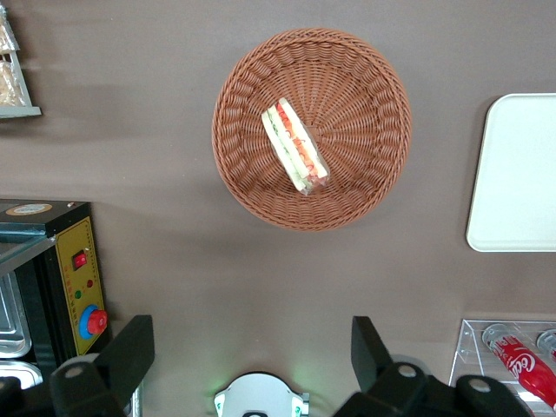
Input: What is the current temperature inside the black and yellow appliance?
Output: The temperature inside the appliance cannot be determined from the photograph.
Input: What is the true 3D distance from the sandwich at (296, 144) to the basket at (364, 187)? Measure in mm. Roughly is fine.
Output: 149 millimeters
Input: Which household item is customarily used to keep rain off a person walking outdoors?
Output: An umbrella.
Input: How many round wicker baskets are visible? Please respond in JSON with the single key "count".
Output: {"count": 1}
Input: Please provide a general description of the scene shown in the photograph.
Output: The photograph shows a grey-brown surface viewed from above, with a wrapped sandwich resting in a round wicker basket and a plain white tray to the right. A black and yellow appliance with a red knob stands on the left, and red drink containers are held in a clear bin at the lower right. Dark gripper parts and a white device appear along the bottom edge.
